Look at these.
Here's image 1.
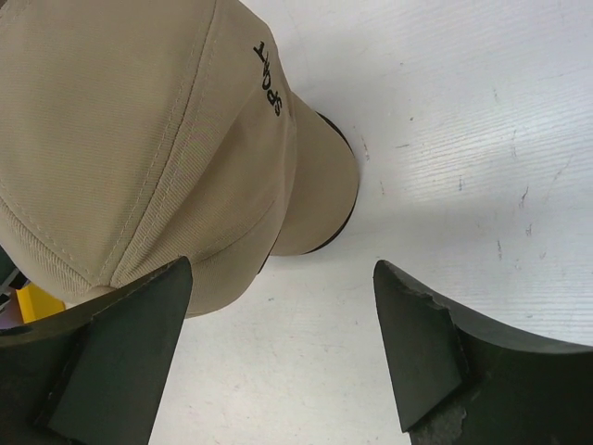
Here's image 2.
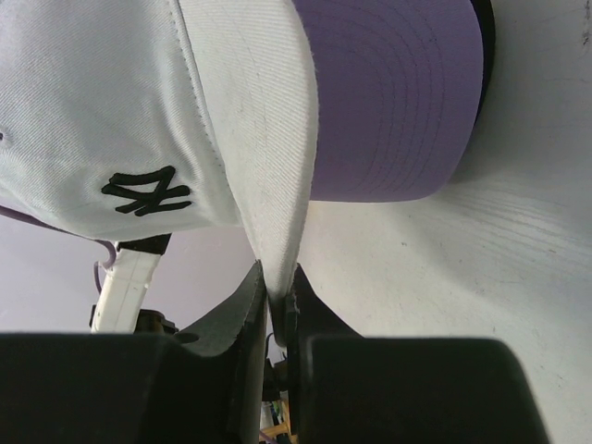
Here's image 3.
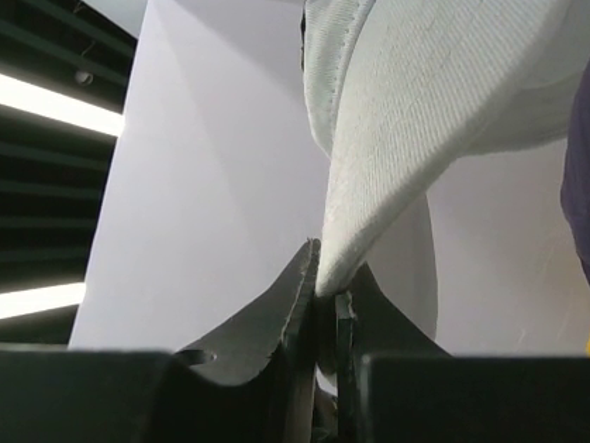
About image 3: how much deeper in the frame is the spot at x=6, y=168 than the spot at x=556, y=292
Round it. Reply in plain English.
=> By about 176 cm.
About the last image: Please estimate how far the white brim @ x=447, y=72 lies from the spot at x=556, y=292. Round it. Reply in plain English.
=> Estimated: 86 cm.
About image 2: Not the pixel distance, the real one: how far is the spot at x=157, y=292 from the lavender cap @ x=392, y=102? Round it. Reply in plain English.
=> Around 96 cm.
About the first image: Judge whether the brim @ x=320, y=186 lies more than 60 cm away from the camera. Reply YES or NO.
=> NO
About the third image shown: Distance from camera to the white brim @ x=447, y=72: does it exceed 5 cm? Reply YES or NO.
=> YES
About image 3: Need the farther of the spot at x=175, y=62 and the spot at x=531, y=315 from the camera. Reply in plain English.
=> The farther one is the spot at x=175, y=62.
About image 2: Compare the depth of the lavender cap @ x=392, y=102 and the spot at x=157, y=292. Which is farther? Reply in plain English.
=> Looks like the spot at x=157, y=292.
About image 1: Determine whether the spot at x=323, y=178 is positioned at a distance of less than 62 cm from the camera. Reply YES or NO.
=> YES
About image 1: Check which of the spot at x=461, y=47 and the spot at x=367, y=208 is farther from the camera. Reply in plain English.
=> The more distant is the spot at x=367, y=208.
